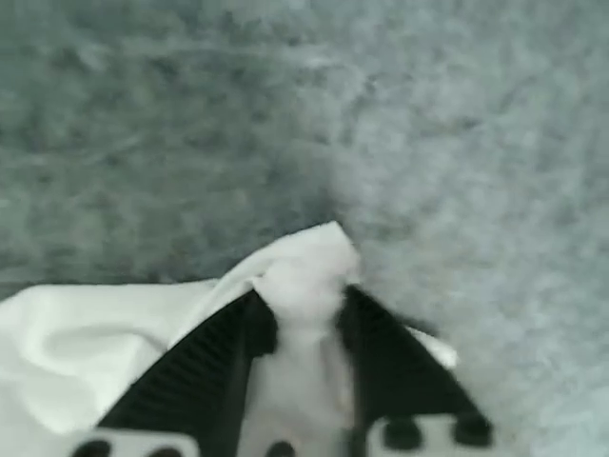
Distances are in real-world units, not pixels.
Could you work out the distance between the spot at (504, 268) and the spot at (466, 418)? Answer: 60 mm
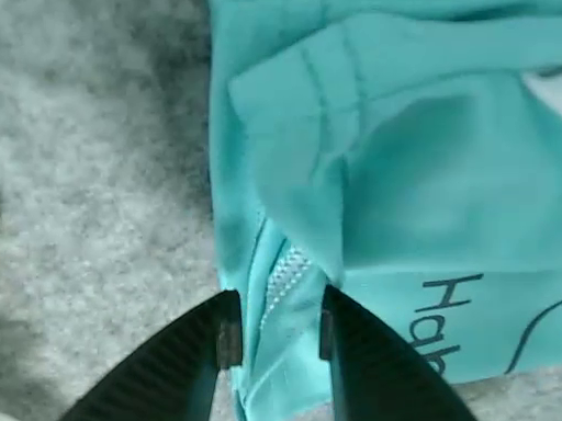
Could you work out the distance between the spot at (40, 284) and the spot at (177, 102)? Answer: 66 mm
